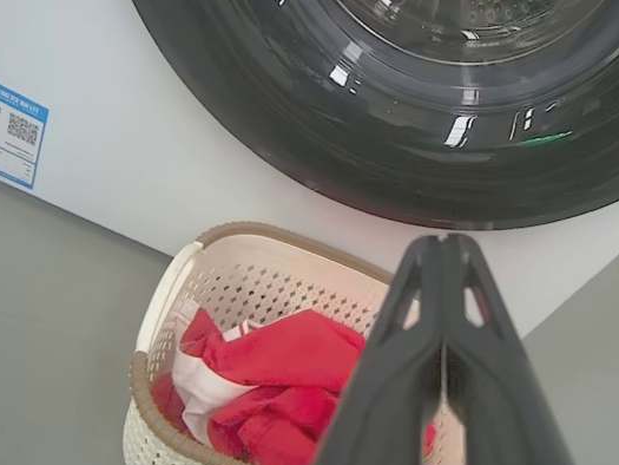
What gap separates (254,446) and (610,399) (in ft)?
2.161

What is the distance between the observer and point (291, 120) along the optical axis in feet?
1.609

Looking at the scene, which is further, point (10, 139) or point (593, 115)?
point (10, 139)

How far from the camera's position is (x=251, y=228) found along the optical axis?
23.25 inches

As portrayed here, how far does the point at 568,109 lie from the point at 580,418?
0.567 m

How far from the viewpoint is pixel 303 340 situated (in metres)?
0.577

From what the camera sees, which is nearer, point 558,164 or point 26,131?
point 558,164

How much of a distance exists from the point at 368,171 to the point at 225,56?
147 mm

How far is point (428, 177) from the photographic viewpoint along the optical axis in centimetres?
49.1

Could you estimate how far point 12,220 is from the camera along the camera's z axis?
680 mm

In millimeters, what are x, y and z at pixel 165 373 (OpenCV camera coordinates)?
(-123, 128, 567)

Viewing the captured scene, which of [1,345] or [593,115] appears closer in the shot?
[593,115]

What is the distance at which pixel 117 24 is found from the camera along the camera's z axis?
51.5 cm

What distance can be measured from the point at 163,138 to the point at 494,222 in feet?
1.053

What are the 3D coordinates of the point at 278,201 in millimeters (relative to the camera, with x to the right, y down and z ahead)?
(-26, -30, 595)

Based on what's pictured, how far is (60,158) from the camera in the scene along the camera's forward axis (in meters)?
0.630

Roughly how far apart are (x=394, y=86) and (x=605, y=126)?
185 mm

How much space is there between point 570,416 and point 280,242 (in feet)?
1.733

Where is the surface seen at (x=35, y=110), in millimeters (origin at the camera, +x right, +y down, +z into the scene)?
(-249, -115, 598)

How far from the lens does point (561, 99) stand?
44.3 centimetres

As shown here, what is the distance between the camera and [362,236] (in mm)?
601
